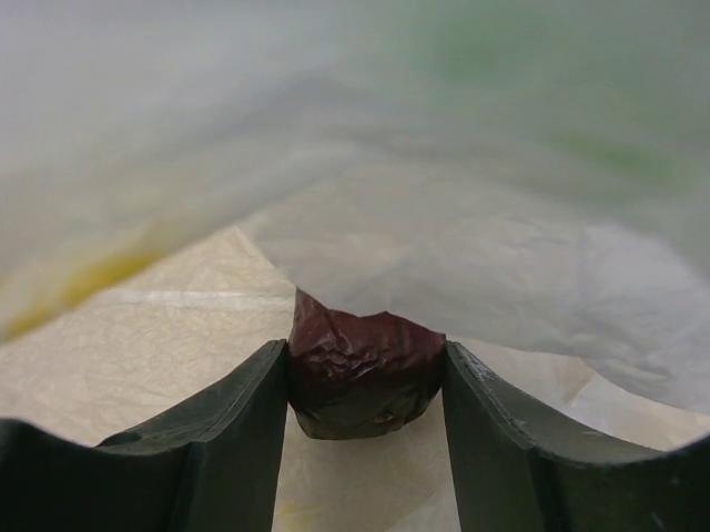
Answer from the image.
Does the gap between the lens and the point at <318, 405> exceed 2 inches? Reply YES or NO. YES
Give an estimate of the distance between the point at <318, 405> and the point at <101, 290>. around 4.4 inches
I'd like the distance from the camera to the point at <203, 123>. around 8.2 inches
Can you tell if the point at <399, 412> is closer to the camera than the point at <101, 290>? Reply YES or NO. YES
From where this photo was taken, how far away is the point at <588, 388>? around 6.5 inches
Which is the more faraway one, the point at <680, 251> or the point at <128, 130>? the point at <128, 130>
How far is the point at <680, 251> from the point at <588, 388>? around 2.6 inches
